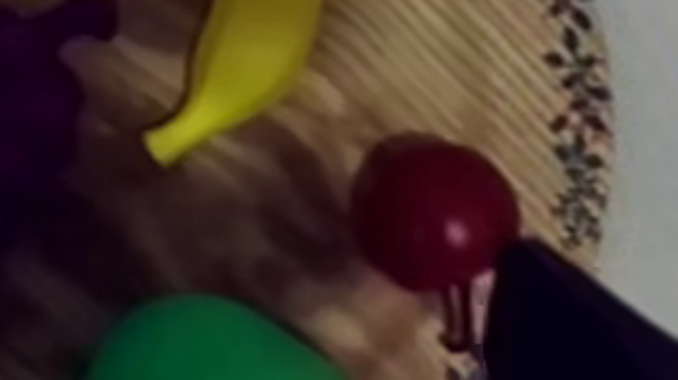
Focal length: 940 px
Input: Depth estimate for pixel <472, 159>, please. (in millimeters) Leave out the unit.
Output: 281
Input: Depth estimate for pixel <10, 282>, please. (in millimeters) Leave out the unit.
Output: 275
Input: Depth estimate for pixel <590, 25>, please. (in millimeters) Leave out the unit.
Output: 323
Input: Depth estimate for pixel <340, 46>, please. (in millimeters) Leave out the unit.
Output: 307
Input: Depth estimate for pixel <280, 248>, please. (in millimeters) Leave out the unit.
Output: 300
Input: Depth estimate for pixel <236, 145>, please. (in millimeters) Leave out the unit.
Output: 298
